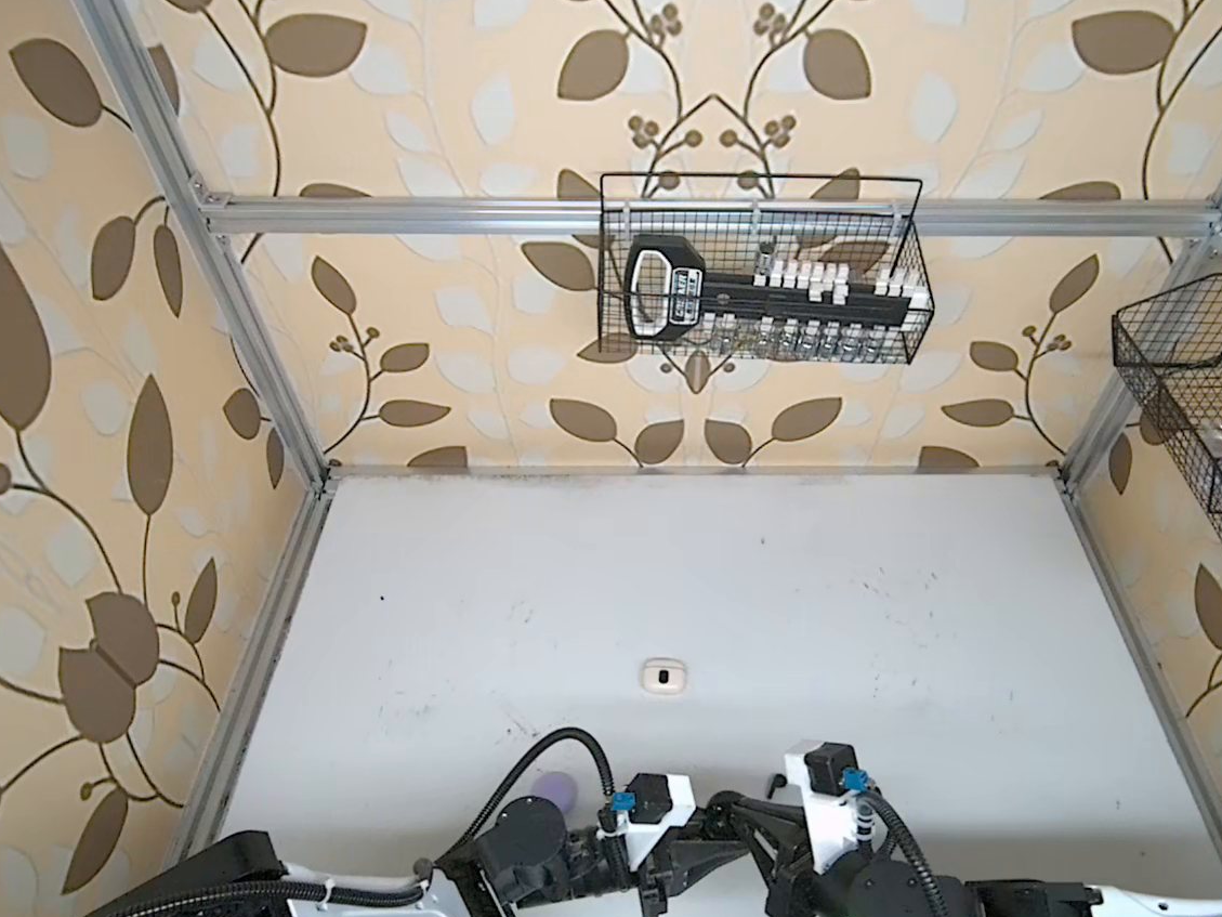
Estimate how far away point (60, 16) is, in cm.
76.5
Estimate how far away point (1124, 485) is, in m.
1.155
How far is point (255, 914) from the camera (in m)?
0.486
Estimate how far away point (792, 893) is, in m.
0.586
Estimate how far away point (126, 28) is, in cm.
79.1
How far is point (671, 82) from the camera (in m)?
0.837
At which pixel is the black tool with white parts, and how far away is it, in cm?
(669, 296), 85.7 cm
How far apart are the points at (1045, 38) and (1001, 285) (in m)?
0.283
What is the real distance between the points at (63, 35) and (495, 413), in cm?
60.8
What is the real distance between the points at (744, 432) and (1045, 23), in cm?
59.6
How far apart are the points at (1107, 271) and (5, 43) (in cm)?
118.2
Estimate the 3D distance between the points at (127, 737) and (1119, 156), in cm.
125.4
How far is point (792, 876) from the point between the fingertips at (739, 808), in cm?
11.2
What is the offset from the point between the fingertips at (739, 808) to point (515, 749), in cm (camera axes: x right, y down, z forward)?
-19.8, -4.3, 2.9
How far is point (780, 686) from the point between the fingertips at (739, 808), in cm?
31.4
